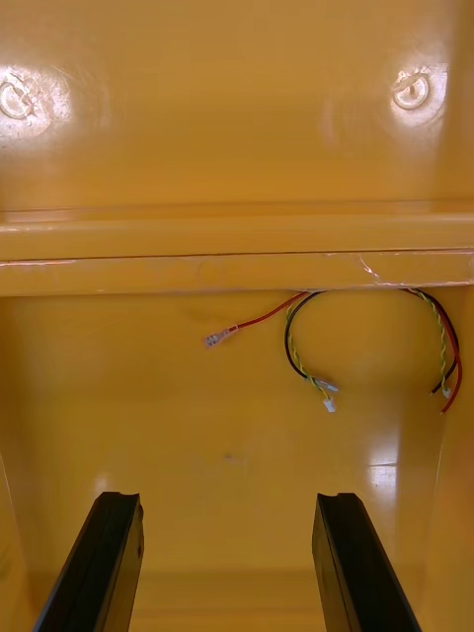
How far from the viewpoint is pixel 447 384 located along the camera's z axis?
0.25 metres

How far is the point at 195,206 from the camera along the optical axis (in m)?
0.22

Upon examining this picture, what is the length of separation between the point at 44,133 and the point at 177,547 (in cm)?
28.6

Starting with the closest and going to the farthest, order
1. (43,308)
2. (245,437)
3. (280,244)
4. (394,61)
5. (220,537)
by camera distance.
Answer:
(280,244) < (394,61) < (43,308) < (245,437) < (220,537)

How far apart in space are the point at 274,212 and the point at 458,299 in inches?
4.94

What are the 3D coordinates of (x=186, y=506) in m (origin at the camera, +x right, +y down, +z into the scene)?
(-0.030, 0.135, 0.274)

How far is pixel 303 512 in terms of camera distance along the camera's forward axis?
277 mm

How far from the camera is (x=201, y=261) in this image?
0.18 meters

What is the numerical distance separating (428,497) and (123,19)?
35.0cm

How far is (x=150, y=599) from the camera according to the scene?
0.30 metres

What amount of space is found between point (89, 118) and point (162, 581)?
1.053 feet

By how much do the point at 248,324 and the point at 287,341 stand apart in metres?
0.03

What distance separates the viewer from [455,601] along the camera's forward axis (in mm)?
261

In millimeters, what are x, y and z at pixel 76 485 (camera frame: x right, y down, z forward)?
(-106, 118, 269)

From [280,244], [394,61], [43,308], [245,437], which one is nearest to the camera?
[280,244]

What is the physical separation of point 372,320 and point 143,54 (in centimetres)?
19.5

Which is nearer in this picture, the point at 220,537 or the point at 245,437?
the point at 245,437

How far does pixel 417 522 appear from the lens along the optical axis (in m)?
0.28

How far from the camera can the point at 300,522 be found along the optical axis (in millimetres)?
279

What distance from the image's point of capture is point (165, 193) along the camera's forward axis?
21.8 cm

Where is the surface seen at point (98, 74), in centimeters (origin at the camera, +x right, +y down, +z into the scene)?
(-6.8, -12.5, 20.0)

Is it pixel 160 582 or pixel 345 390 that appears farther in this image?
pixel 160 582
